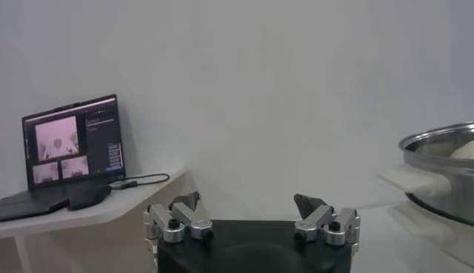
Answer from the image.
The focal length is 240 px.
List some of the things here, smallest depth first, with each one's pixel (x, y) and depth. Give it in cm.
1. stainless steel pot: [430, 150], 41.2 cm
2. black computer mouse: [82, 196], 48.0 cm
3. black laptop: [75, 145], 77.9 cm

